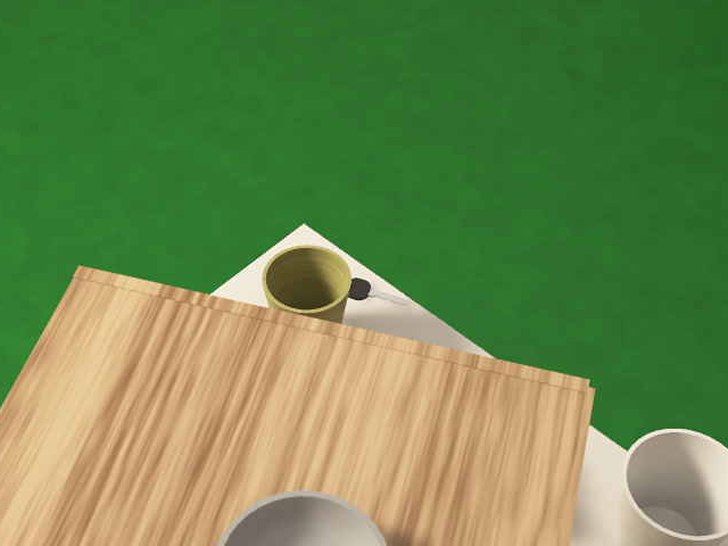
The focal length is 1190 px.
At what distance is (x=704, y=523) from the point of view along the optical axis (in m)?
0.84

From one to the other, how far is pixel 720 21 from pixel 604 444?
1.97 m

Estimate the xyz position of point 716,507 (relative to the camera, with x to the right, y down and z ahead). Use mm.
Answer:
(245, 164, 828)

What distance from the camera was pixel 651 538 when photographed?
0.79 meters

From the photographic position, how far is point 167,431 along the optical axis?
586 millimetres

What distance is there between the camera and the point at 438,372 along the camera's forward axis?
0.61 metres

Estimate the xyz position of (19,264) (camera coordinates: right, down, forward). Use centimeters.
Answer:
(-61.8, -1.5, 212.9)

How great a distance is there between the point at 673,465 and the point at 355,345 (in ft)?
1.07

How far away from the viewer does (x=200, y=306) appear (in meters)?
0.64

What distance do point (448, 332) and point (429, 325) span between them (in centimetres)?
1.7

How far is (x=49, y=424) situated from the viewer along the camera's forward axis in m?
0.59

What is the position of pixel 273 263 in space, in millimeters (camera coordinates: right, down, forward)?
(-70, -7, 919)

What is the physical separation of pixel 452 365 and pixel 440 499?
8.0 cm

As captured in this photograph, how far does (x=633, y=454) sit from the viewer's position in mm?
808

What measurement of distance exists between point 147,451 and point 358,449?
0.10 m

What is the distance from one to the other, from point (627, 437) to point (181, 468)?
4.778ft

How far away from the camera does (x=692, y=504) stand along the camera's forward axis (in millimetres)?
851

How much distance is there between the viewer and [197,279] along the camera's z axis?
2118mm
